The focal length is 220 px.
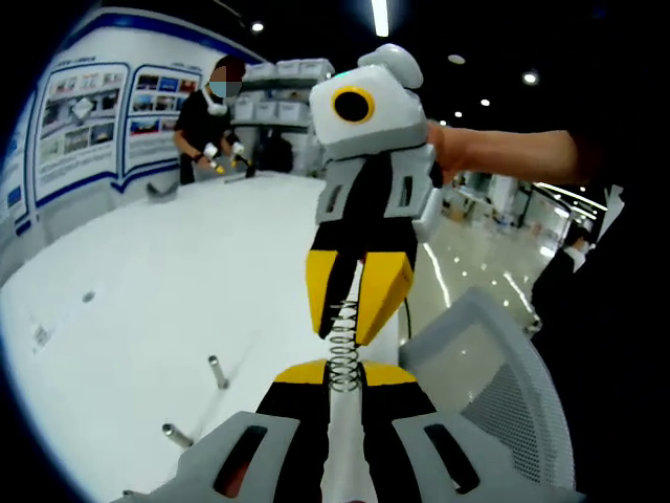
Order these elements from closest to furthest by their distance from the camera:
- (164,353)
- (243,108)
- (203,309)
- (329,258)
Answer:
(329,258), (164,353), (203,309), (243,108)

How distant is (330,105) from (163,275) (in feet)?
1.528

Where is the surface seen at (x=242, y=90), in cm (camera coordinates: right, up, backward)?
(-131.9, 227.3, -220.8)

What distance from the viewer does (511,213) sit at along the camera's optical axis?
176.67 inches

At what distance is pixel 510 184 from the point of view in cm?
422.3

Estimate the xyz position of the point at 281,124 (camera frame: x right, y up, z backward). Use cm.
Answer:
(-60.4, 139.2, -199.1)

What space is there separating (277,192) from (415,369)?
41.54 inches

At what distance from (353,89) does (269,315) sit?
1.122 feet

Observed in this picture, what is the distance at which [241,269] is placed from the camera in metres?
0.450

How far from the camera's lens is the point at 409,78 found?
110 mm

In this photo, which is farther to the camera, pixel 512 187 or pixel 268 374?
pixel 512 187

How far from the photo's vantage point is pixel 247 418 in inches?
2.04

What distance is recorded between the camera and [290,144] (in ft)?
7.107

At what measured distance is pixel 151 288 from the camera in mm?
321

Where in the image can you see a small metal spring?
[342,339]

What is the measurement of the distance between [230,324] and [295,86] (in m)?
2.772

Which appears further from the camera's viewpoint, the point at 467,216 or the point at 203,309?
the point at 467,216

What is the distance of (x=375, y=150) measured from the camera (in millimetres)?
144
